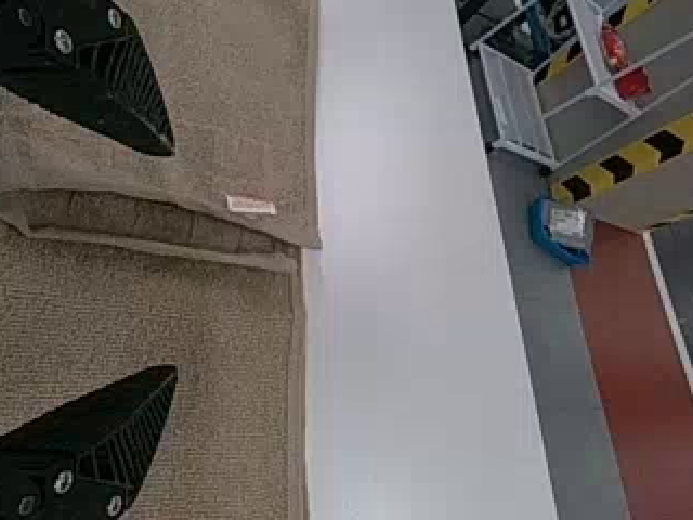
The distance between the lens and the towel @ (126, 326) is 23 centimetres.
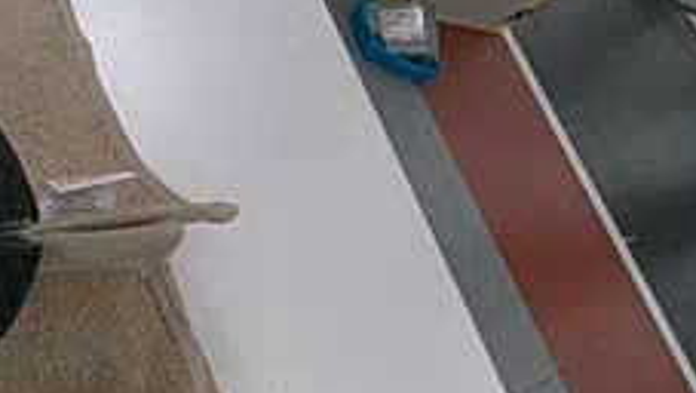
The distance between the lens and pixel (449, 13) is 260 centimetres.
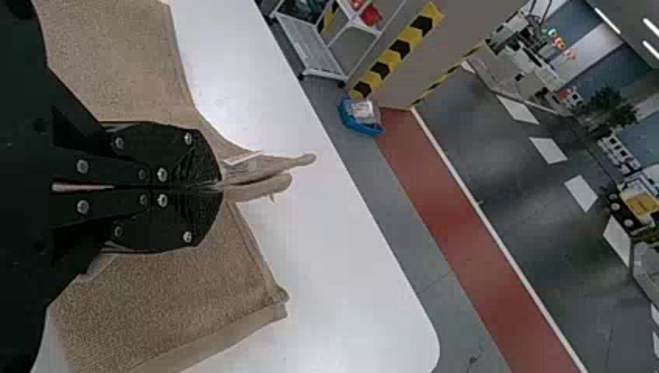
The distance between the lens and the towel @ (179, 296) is 27 centimetres.
